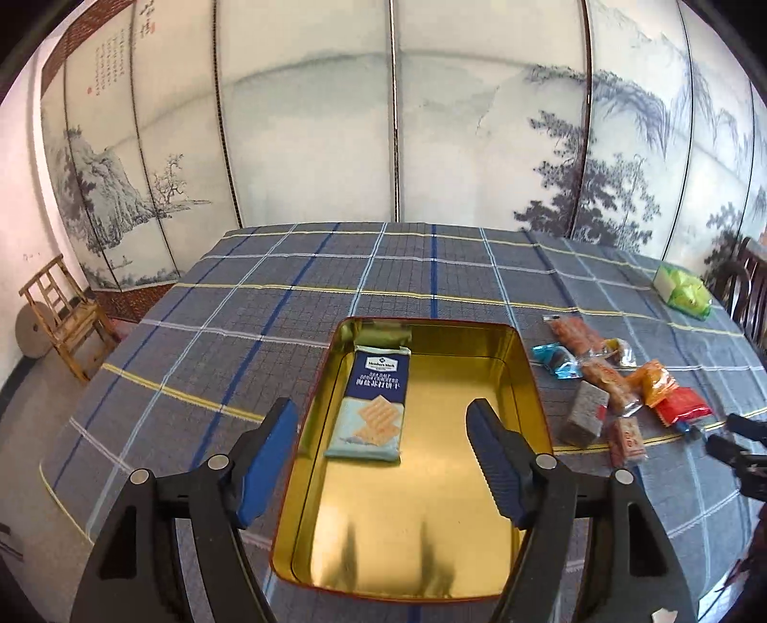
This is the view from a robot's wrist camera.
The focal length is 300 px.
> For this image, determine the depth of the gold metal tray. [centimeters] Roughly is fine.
Its depth is about 18 cm.
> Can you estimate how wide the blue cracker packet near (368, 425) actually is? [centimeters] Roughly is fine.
Just about 5 cm.
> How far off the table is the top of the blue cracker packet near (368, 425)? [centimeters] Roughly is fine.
It reaches 2 cm.
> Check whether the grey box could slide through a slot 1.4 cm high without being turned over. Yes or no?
no
